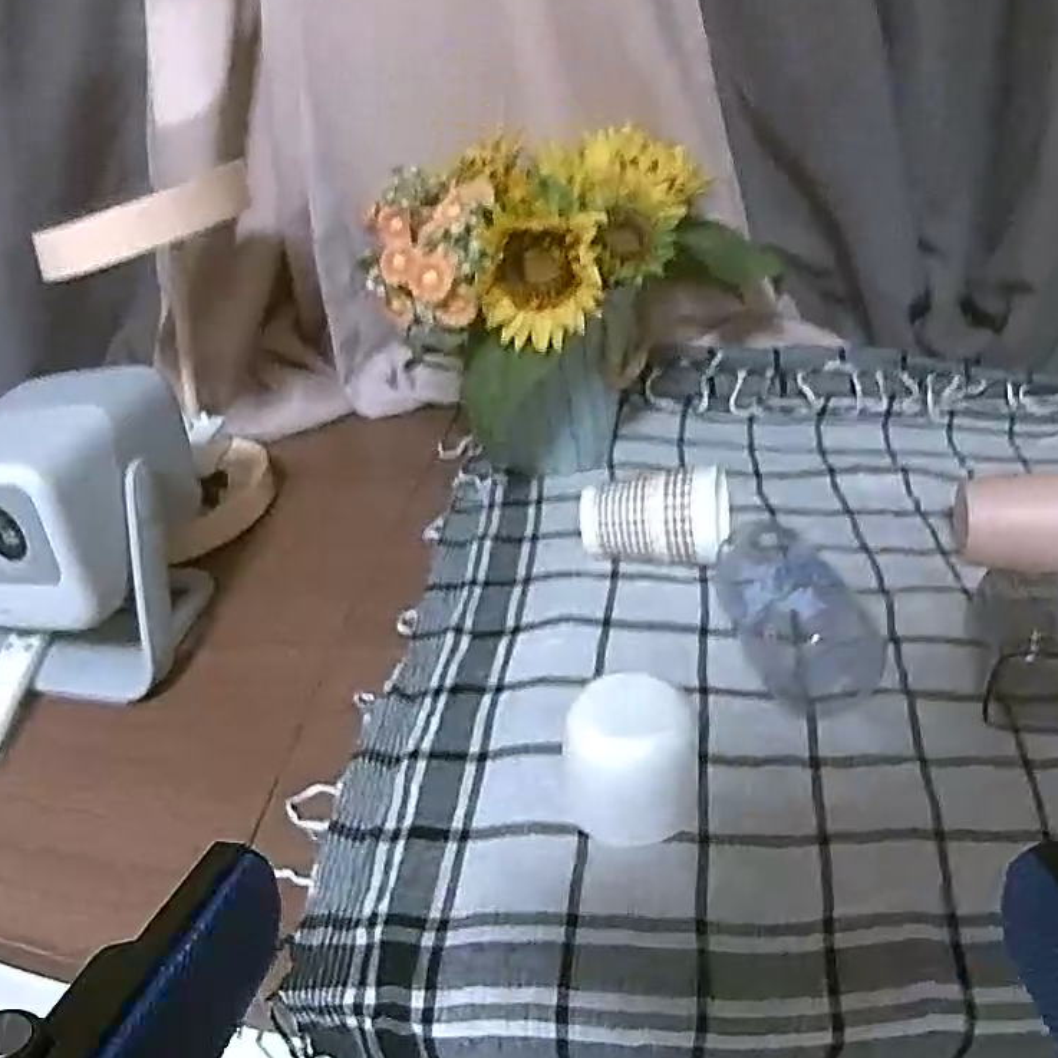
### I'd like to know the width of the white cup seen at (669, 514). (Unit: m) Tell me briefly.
The white cup seen at (669, 514) has a width of 0.060m.

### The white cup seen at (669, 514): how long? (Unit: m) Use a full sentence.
The longest visible dimension of the white cup seen at (669, 514) is 0.099m.

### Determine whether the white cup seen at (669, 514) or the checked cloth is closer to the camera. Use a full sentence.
Of the white cup seen at (669, 514) and the checked cloth, the one in front from the camera's view is the checked cloth.

